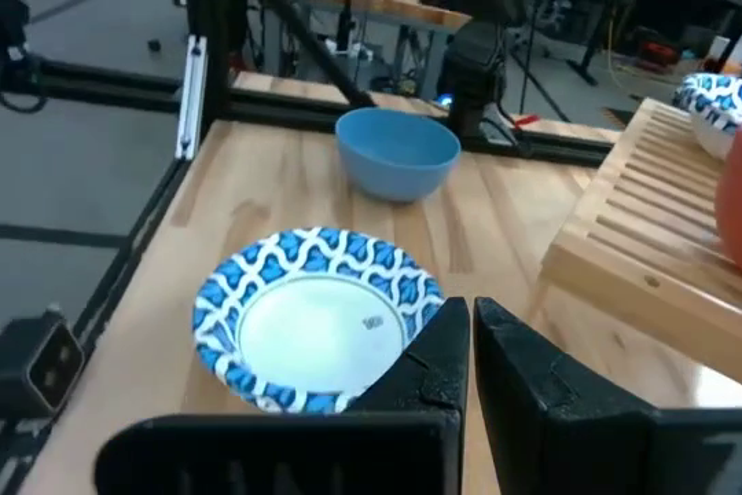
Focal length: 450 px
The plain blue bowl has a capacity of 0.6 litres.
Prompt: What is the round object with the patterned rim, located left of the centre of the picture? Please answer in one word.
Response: Plate

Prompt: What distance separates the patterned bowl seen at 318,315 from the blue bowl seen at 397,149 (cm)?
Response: 28.9

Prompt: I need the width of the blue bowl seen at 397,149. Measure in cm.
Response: 12.9

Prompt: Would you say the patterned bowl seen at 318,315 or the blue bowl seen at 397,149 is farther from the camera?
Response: blue bowl

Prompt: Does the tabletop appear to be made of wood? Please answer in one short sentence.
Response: Yes, the tabletop appears to be made of wood.

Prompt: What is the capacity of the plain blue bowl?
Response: 0.6 litres

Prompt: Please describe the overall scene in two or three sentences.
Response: A wooden tabletop holds a plate with a blue and white patterned rim, with a plain blue bowl behind it. A slatted wooden rack stands on the right with a patterned bowl on it, and a black gripper extends into view from the bottom. Black frame bars and a cluttered workspace are visible in the background.

